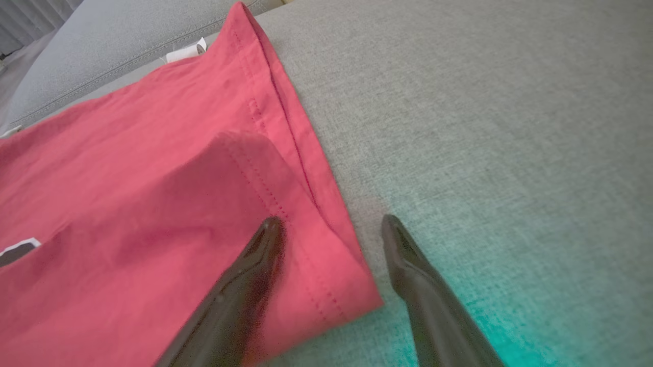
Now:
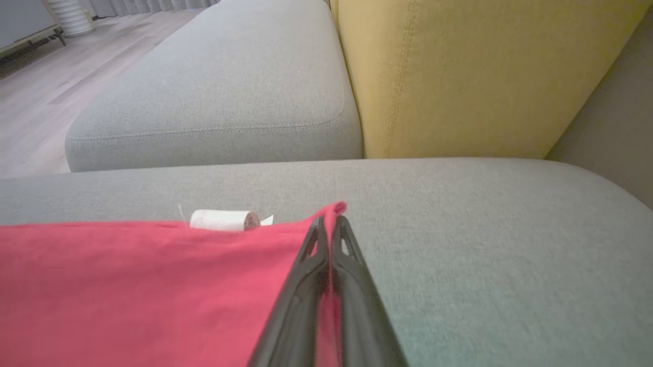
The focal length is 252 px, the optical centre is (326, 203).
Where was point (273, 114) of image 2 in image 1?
[191, 18]
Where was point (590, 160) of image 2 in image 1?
out of view
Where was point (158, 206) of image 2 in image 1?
[97, 94]
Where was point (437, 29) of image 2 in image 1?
out of view
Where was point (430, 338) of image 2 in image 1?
[362, 50]
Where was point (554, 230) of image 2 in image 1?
out of view
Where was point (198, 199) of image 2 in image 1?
[132, 75]
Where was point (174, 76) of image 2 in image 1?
[85, 29]
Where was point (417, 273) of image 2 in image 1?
[342, 25]
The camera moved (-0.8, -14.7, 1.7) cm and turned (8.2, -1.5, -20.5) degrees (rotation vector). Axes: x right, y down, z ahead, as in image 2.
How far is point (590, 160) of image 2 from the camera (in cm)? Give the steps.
Same point in image 1: out of view, so can't triangulate
Estimated depth: about 36.5 cm
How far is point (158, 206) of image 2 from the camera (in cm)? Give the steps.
Same point in image 1: (97, 94)
Lens distortion: too large to triangulate
Estimated depth: about 24.6 cm
